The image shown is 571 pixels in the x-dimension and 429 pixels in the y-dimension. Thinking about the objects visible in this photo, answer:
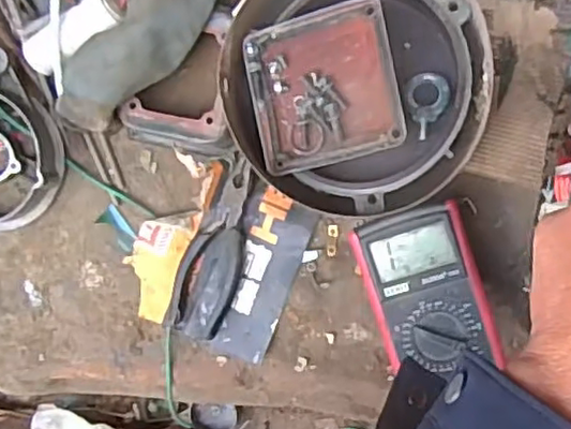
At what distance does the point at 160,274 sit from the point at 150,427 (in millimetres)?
272

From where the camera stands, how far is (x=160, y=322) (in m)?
0.626

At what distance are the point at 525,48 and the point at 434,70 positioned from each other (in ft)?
0.299

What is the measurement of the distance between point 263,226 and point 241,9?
0.603ft

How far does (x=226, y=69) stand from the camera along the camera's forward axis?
0.518 m

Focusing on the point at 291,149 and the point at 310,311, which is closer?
the point at 291,149

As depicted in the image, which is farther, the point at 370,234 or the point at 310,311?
the point at 310,311

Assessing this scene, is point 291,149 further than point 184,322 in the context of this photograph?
No

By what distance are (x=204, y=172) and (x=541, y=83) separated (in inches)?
11.41

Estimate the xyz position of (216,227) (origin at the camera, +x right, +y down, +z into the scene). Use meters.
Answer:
(-0.058, 0.013, 0.596)

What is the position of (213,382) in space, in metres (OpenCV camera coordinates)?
(-0.067, 0.162, 0.644)

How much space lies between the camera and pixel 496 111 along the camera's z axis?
544 millimetres

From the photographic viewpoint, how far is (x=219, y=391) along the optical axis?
65.0cm

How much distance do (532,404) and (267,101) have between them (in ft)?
1.159

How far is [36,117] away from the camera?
62.4 centimetres

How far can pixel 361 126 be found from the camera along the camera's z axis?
1.653 ft

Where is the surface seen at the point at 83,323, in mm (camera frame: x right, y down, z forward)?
(-191, 105, 652)

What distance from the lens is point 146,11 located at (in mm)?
542

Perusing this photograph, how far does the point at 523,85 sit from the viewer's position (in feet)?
1.771

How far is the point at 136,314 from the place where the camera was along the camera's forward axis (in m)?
0.638

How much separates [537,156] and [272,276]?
24.6 centimetres
